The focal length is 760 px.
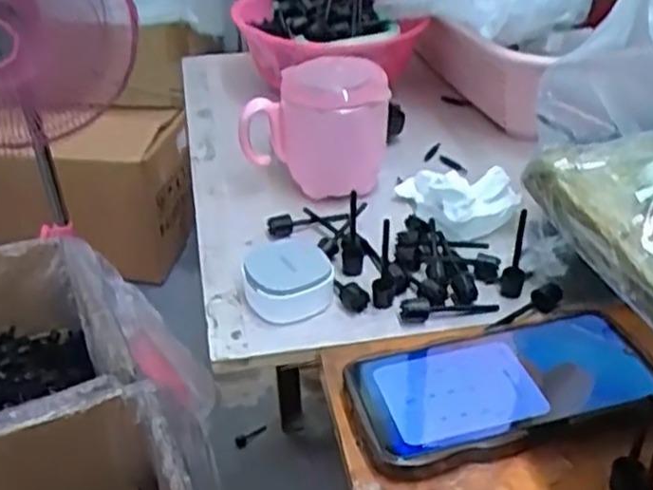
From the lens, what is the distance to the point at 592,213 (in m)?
0.330

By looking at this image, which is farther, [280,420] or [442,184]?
[280,420]

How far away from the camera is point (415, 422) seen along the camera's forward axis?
388mm

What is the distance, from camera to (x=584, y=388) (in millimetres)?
406

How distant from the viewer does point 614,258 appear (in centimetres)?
30.8

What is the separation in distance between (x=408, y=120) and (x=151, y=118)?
3.228ft

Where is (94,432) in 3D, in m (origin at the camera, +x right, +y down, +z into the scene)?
(-0.242, 0.196, 0.795)

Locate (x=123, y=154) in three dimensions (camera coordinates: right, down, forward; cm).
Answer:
(-43.4, -19.4, 163.2)

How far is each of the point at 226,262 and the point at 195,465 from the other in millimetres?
358

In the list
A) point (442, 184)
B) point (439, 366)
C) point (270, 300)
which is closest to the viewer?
point (439, 366)

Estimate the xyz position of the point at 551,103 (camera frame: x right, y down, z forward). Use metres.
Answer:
(0.148, -0.093, 0.499)

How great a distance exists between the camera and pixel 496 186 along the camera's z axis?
556mm

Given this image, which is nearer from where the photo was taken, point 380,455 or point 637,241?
point 637,241

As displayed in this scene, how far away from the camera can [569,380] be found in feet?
1.355

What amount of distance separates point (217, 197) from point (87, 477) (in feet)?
1.288

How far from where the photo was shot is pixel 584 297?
477 millimetres

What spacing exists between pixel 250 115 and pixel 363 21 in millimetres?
209

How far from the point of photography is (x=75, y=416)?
77.3cm

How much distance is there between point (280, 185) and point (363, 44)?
0.164 metres

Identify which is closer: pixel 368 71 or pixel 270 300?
pixel 270 300

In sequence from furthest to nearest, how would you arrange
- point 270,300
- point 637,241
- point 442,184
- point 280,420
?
point 280,420 → point 442,184 → point 270,300 → point 637,241

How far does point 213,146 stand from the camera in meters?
0.647

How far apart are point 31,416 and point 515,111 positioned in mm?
544
